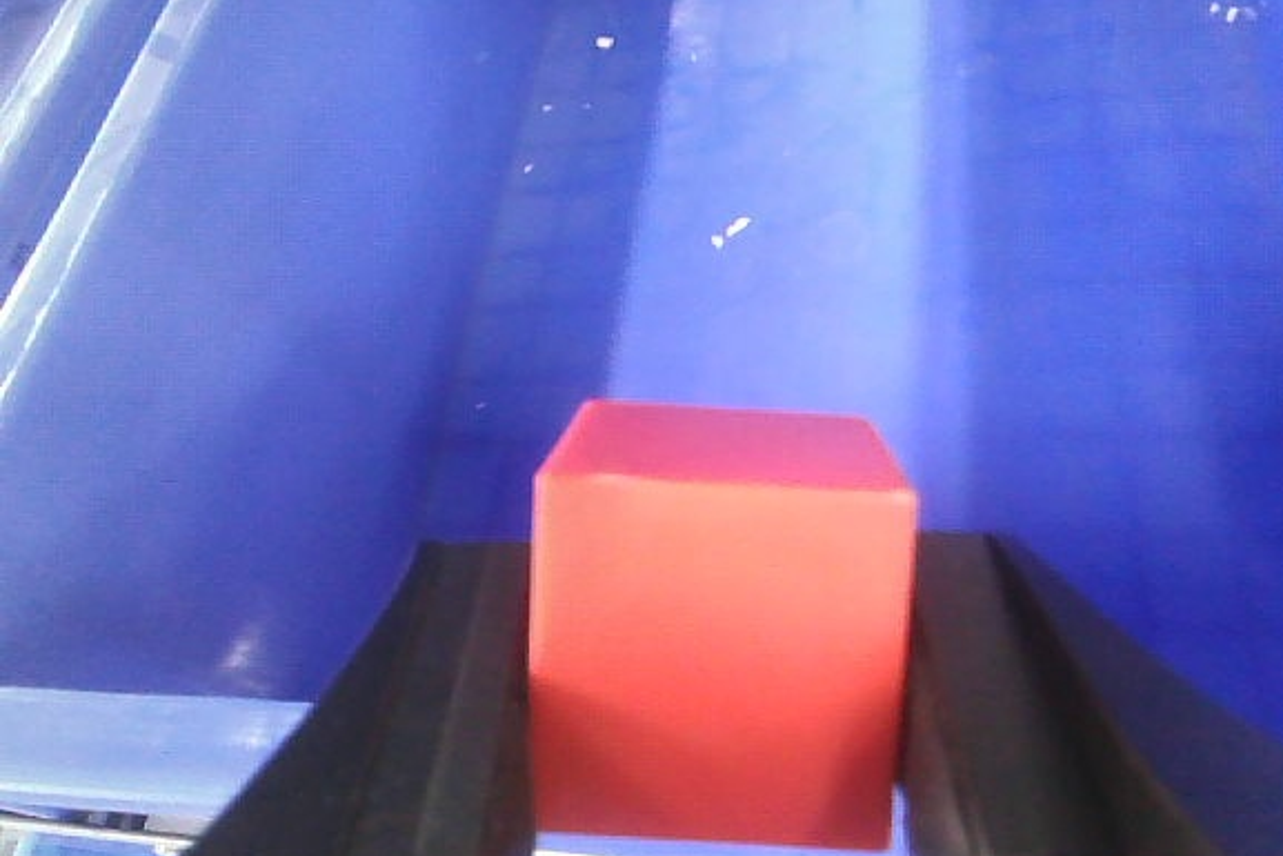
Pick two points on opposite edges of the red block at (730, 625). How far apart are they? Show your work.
Physical span ≈ 3.3 cm
Edge pixels: (532, 613), (907, 637)
Span in the image = √((907 - 532)² + (637 - 613)²) = 376 px
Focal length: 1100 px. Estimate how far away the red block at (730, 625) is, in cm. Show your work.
Distance from the camera = focal length · physical span / span in the image = 1100 · 3.3 / 376 = 9.7 cm
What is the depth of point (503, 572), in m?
0.108
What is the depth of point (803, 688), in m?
0.099
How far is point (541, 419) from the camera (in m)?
0.418
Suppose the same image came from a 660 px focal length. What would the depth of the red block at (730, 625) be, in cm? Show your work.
Distance from the camera = focal length · physical span / span in the image = 660 · 3.3 / 376 = 5.8 cm
